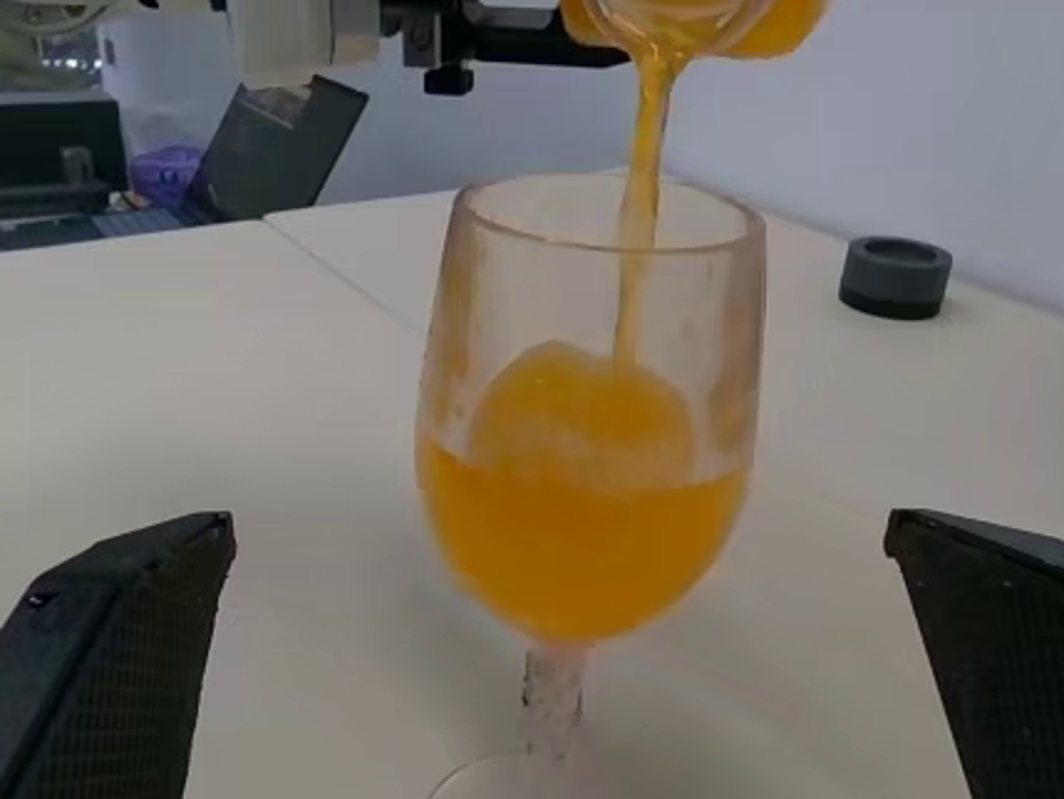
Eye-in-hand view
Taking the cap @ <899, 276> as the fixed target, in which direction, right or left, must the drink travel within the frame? right
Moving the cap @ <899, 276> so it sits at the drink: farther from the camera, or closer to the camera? closer
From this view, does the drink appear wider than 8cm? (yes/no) no
